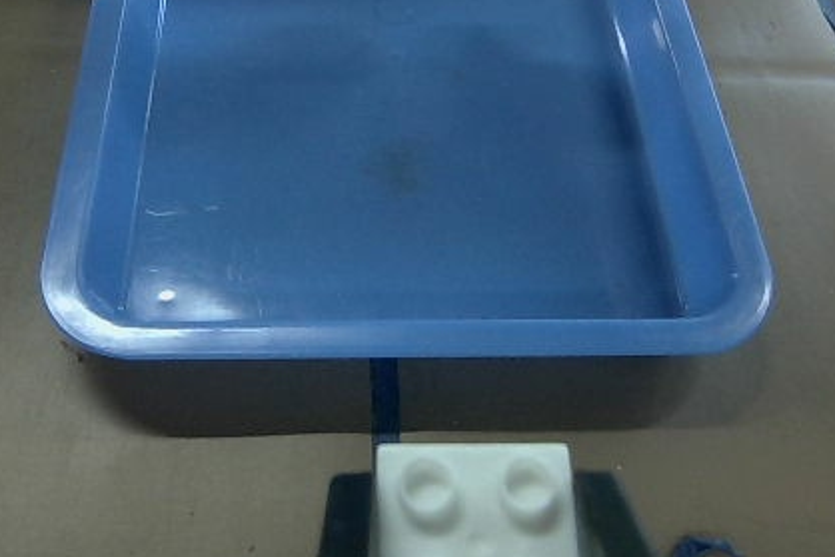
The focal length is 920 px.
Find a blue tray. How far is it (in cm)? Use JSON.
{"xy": [364, 136], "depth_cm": 40.6}
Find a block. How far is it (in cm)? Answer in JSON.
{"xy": [474, 536], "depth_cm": 14.1}
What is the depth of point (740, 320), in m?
0.330
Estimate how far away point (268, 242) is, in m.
0.369
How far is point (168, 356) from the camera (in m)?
0.305
